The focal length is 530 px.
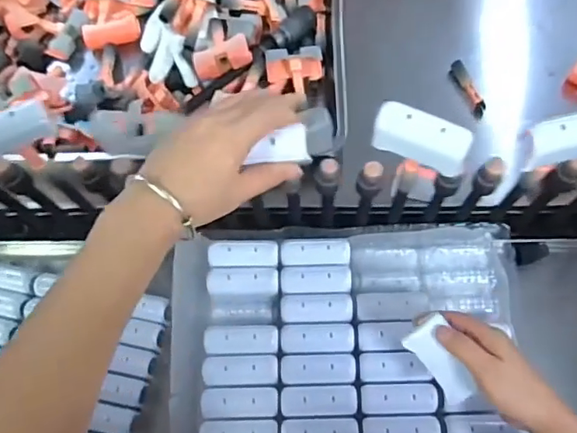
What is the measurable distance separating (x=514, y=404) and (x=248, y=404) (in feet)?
0.812

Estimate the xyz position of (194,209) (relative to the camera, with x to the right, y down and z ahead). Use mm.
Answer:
(-64, -3, 372)

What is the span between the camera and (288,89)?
0.744 metres

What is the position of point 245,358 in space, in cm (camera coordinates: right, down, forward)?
(-4.2, 14.6, 52.8)

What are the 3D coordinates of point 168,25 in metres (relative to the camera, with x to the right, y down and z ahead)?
(-0.165, -0.263, 0.777)

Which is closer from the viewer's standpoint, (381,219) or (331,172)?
(331,172)

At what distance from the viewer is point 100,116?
432 millimetres

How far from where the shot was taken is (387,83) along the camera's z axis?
1.093m

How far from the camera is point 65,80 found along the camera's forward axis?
0.759m

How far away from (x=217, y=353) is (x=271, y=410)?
79 mm

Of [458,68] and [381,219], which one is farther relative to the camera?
[458,68]

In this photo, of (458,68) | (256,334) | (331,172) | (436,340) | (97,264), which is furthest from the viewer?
(458,68)

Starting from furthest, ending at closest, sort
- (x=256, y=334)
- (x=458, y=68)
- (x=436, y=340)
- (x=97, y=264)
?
(x=458, y=68)
(x=256, y=334)
(x=436, y=340)
(x=97, y=264)

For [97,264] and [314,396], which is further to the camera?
[314,396]

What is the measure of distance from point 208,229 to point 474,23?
71.3 cm

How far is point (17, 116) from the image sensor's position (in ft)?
1.443

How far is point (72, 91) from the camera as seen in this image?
0.759 meters

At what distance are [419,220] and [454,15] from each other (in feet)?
1.902

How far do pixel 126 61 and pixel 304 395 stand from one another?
1.808 ft

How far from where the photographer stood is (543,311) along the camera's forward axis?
619mm

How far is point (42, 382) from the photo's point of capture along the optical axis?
324 millimetres

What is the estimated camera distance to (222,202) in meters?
0.391

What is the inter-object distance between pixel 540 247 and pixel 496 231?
0.257ft
